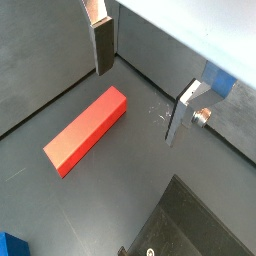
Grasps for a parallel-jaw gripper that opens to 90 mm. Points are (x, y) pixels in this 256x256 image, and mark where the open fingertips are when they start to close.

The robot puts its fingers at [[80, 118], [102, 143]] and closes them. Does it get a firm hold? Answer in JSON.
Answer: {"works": true}

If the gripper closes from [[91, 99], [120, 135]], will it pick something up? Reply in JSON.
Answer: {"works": true}

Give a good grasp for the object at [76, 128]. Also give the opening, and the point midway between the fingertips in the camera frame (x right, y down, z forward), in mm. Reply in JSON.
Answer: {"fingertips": [[87, 106], [112, 140]], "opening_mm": 81, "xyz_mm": [-48, -9, 289]}

